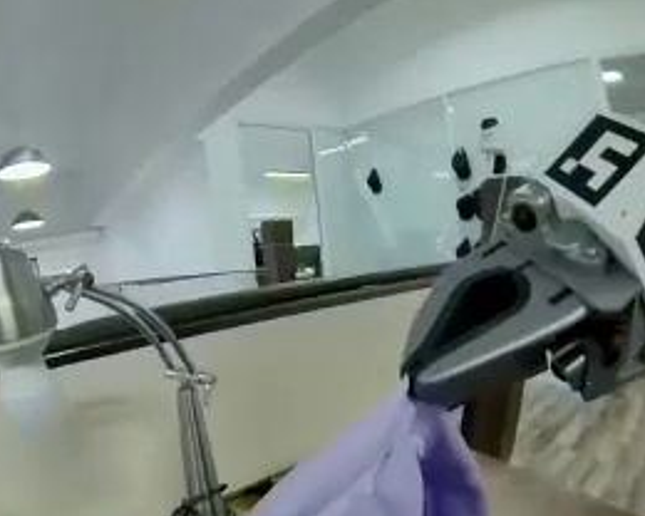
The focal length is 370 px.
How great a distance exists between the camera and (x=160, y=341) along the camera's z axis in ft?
0.98

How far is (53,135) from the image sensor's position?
11.975 feet

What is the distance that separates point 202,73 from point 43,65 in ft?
5.35

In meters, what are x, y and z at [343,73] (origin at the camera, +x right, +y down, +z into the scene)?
(0.290, -1.933, 4.120)

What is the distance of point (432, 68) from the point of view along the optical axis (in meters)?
3.49

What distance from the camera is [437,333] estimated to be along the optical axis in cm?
23.2

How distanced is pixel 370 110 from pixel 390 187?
79.4 cm

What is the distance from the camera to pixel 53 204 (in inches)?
175.81

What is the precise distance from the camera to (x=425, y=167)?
12.186ft

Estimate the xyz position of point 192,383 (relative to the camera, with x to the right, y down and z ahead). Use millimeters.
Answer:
(-115, 112, 313)

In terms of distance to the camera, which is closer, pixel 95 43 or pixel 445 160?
pixel 95 43

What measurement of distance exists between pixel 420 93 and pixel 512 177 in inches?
103.92

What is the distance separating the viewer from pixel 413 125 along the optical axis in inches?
148.27

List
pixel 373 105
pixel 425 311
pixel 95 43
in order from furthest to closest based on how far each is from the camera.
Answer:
pixel 373 105 > pixel 95 43 > pixel 425 311

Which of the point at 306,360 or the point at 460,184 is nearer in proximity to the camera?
the point at 306,360

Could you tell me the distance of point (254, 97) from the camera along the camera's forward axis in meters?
3.58

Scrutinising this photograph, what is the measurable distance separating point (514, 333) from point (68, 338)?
1.434ft

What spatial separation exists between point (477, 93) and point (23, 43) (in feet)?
11.98

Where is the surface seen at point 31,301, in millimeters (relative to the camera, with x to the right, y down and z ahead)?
(-162, 15, 171)

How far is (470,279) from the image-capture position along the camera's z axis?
0.25 meters

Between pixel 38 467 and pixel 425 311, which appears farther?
pixel 38 467

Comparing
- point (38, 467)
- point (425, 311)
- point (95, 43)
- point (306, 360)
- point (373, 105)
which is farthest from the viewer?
point (373, 105)

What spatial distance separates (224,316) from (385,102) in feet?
12.50
